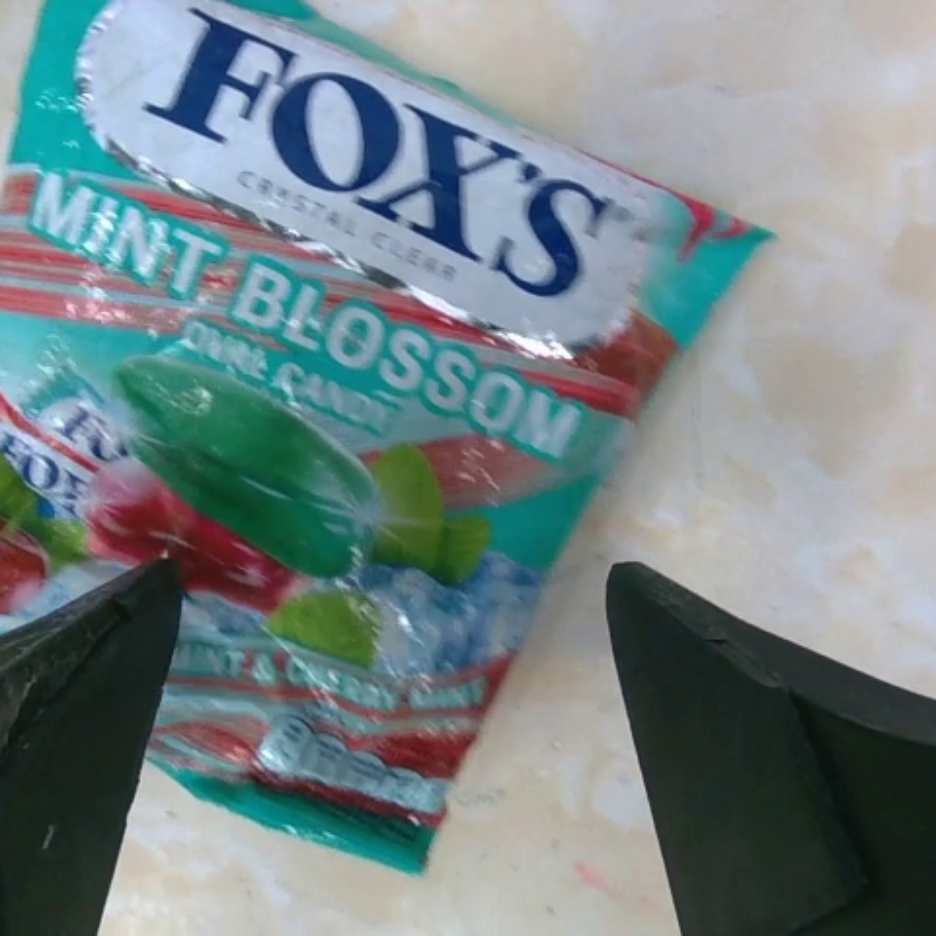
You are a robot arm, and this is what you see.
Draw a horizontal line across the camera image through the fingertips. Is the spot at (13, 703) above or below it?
Below.
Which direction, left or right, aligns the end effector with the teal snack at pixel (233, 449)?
left
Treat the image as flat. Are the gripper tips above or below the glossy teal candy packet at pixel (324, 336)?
Below.
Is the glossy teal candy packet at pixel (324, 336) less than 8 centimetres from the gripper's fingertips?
Yes.
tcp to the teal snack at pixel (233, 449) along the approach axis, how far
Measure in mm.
7
